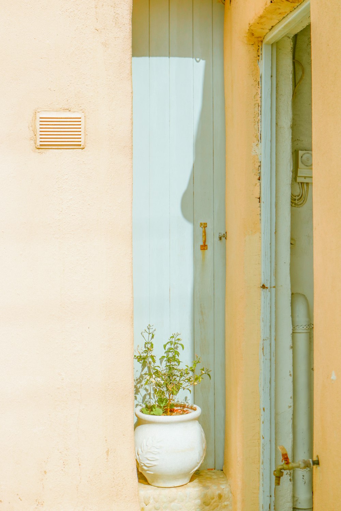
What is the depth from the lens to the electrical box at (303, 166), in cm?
320.9
